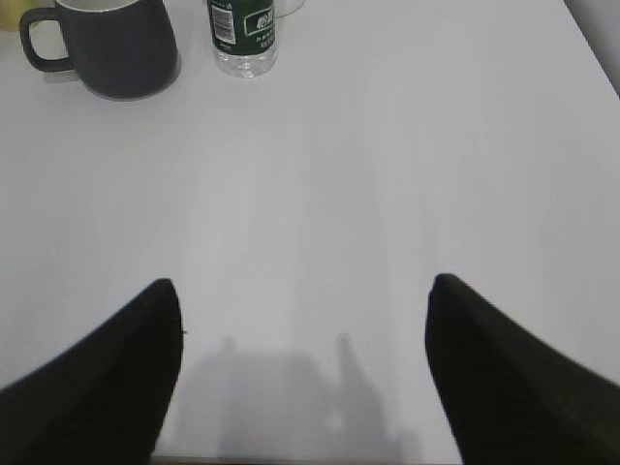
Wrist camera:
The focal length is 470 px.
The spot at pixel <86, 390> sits 73 millimeters from the camera.
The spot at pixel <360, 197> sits 343 millimeters from the camera.
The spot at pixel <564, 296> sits 300 millimeters from the camera.
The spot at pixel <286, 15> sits 488 millimeters from the camera.
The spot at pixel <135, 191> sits 343 millimeters from the camera.
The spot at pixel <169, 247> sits 315 millimeters from the camera.
